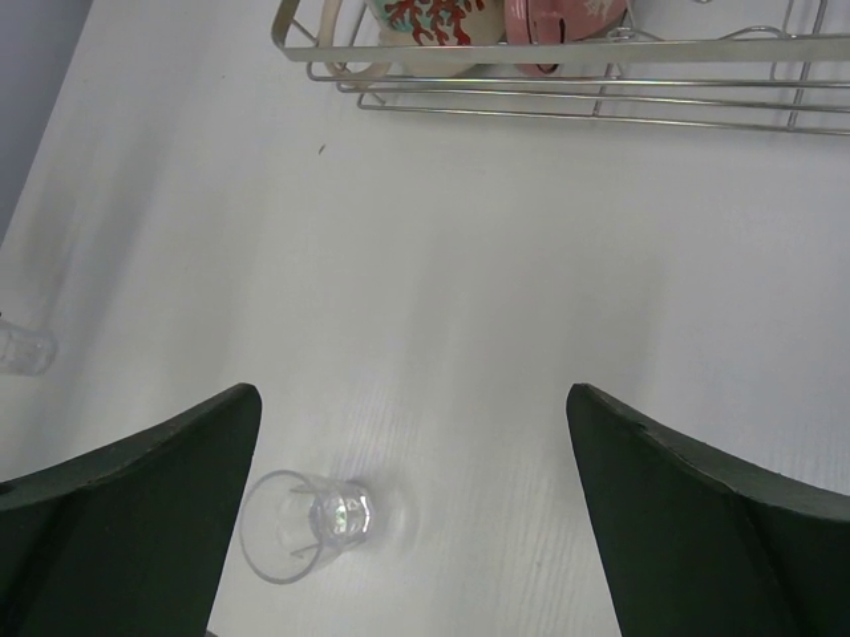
the dish rack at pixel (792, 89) lateral side vs the fingertips: Right
the dish rack depth estimate: 12.1 inches
range to the white mug: 13.5 inches
